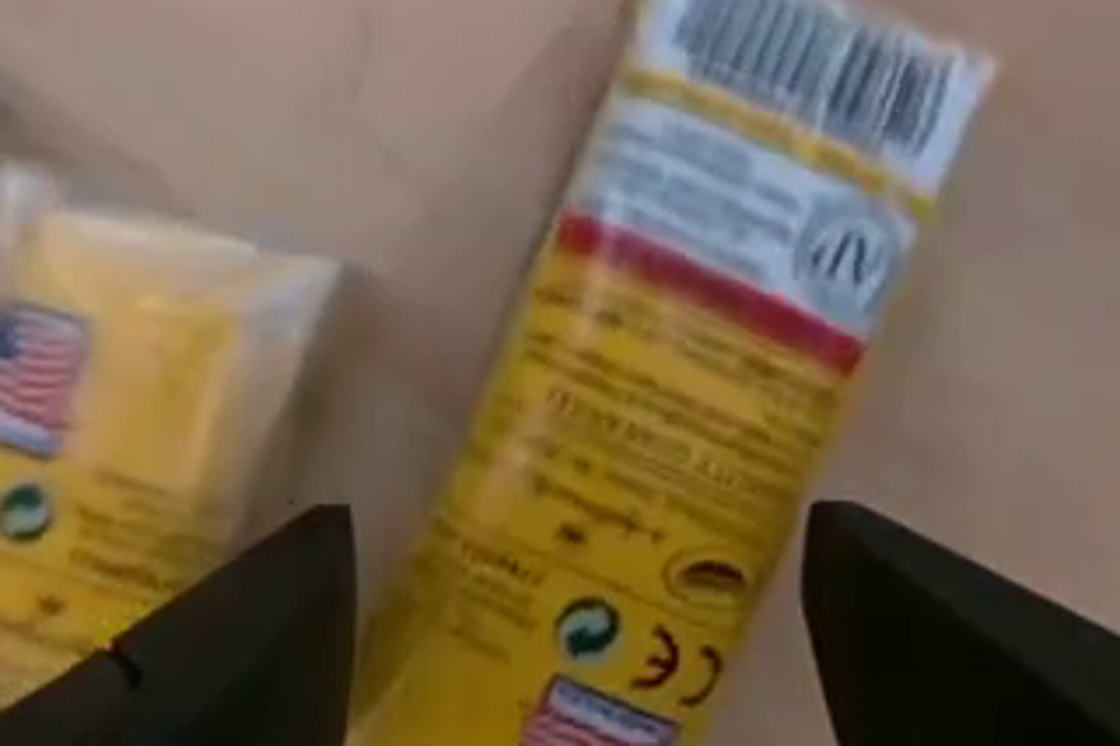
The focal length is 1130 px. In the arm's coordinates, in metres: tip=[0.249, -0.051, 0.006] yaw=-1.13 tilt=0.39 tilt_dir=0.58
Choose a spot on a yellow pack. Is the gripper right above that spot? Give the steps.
Yellow pack: pixel (558, 625)
Spot straight below the gripper: (575, 546)
Error right in the picture ≈ -0.002 m
Error up in the picture ≈ -0.006 m
Picture right, in the arm's axes = (cos(yaw), sin(yaw)) = (cos(-1.13), sin(-1.13)) = (0.427, -0.904)
Picture up, in the arm's axes = (-sin(yaw), cos(yaw)) = (0.904, 0.427)
Move = error right × picture right + error up × picture up = -0.002 × (0.427, -0.904) + (-0.006) × (0.904, 0.427) = (-0.006, -0.001) m
Goal = tip + move = (0.249, -0.051) + (-0.006, -0.001) = (0.243, -0.052) m
Distance to move = √((-0.006)² + (-0.001)²) = 0.006 m
Lined up (within 0.02 m)? 0.006 < 0.02, so yes
